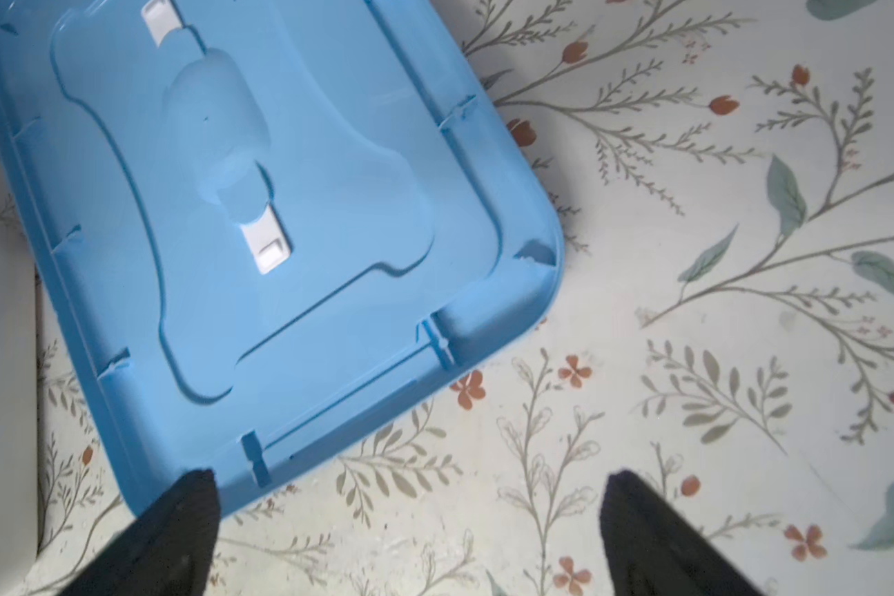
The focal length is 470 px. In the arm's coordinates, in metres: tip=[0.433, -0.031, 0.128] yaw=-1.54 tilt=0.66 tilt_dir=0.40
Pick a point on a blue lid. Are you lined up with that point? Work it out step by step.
Blue lid: pixel (290, 218)
Where the gripper would land if it went straight down: (476, 393)
Offset right in the picture ~ -0.089 m
Offset up in the picture ~ 0.076 m
Picture right, in the arm's axes = (cos(yaw), sin(yaw)) = (cos(-1.54), sin(-1.54)) = (0.031, -1.000)
Picture up, in the arm's axes = (-sin(yaw), cos(yaw)) = (1.000, 0.031)
Move = offset right * picture right + offset up * picture up = -0.089 * (0.031, -1.000) + 0.076 * (1.000, 0.031) = (0.073, 0.091) m
Target = tip + move = (0.433, -0.031) + (0.073, 0.091) = (0.506, 0.060) m
Distance to move = sqrt(0.073**2 + 0.091**2) = 0.117 m
Lined up (within 0.02 m)? 0.117 >= 0.02, so no
